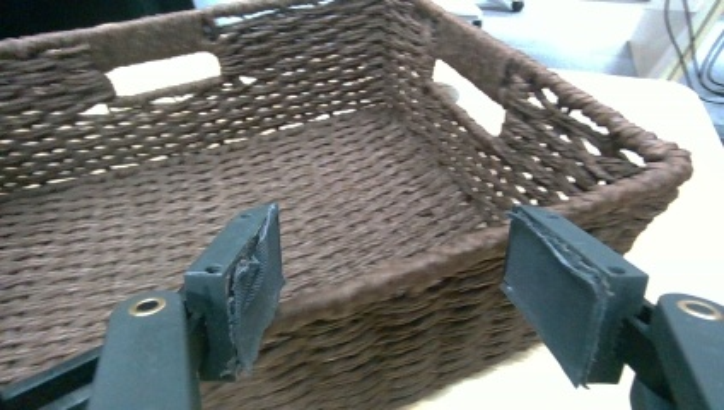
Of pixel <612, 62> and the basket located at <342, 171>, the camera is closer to the basket located at <342, 171>.
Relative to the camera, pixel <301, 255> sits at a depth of 253mm.
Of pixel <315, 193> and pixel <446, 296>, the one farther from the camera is pixel <315, 193>.
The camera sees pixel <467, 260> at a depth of 117mm.
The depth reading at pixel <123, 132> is 299mm.
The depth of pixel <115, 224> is 276mm.
